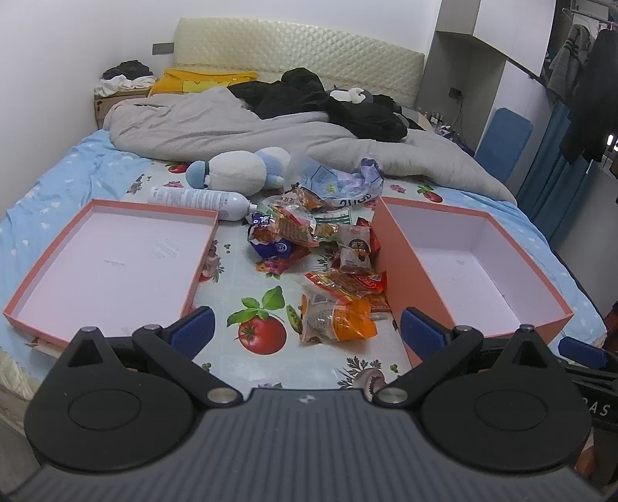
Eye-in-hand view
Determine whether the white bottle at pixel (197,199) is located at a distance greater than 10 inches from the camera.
yes
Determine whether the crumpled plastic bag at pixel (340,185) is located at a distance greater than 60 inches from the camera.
no
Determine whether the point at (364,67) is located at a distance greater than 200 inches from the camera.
no
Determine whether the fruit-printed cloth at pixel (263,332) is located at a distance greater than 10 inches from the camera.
yes
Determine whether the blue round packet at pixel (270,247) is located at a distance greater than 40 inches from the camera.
no
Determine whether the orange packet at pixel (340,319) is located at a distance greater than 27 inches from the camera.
no
